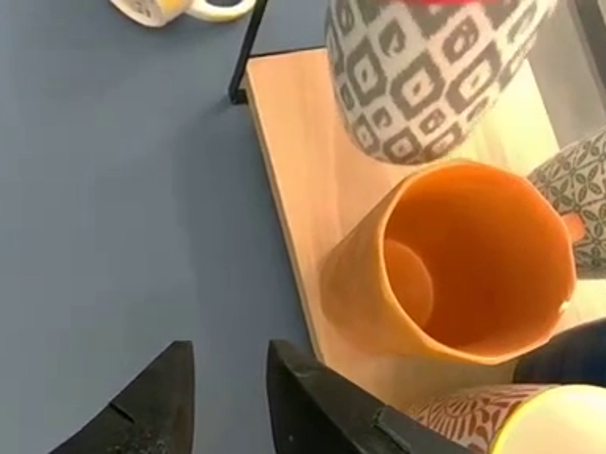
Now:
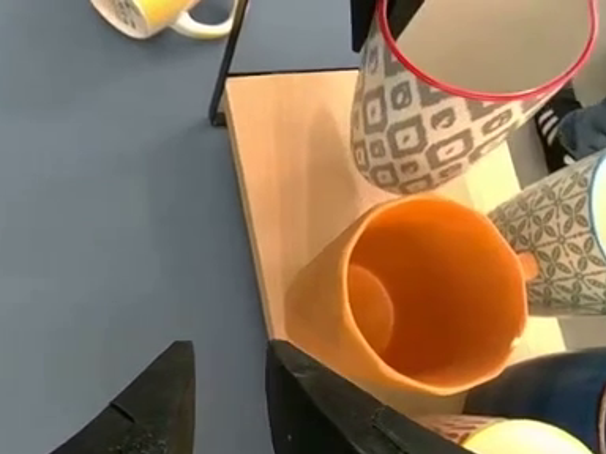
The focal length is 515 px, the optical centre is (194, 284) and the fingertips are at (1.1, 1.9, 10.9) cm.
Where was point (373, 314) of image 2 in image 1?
[412, 288]
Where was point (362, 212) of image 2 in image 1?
[393, 184]
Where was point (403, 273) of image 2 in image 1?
[440, 245]
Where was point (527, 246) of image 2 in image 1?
[571, 207]
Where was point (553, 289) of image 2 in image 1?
[601, 249]
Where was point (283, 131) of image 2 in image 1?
[308, 109]
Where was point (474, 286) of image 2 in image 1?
[516, 252]
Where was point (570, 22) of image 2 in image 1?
out of view
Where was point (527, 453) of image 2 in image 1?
[581, 421]
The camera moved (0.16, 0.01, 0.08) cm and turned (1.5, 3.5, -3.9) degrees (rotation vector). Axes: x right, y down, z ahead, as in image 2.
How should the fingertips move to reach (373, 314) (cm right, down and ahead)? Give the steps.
In image 1: (412, 288)
Lens distortion: small
Corrected for the turn = (412, 288) rotated by (-1.5, -3.5, 3.9) degrees = (375, 315)
Parallax in x = 375 - 373 = 2 px, too small to triangulate
Depth by eye ≈ 31.2 cm
Right of the camera = (x - centre x) * depth / focal length = (373 - 194) * 31.2 / 515 = 10.8 cm
Down from the camera = (y - centre y) * depth / focal length = (314 - 284) * 31.2 / 515 = 1.8 cm
Offset = (right, down, depth) - fingertips = (10.8, 1.8, 31.2) - (1.1, 1.9, 10.9) = (9.7, -0.1, 20.3) cm
Is that point where the fingertips would close? no
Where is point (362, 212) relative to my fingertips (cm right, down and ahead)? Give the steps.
In image 1: (393, 184)
Lens distortion: small
Corrected for the turn = (393, 184) rotated by (-1.5, -3.5, 3.9) degrees = (363, 212)
Parallax in x = 363 - 362 = 1 px, too small to triangulate
Depth by eye ≈ 32.6 cm
Right of the camera = (x - centre x) * depth / focal length = (362 - 194) * 32.6 / 515 = 10.6 cm
Down from the camera = (y - centre y) * depth / focal length = (212 - 284) * 32.6 / 515 = -4.6 cm
Offset = (right, down, depth) - fingertips = (10.6, -4.6, 32.6) - (1.1, 1.9, 10.9) = (9.5, -6.5, 21.7) cm
Is that point where the fingertips would close? no
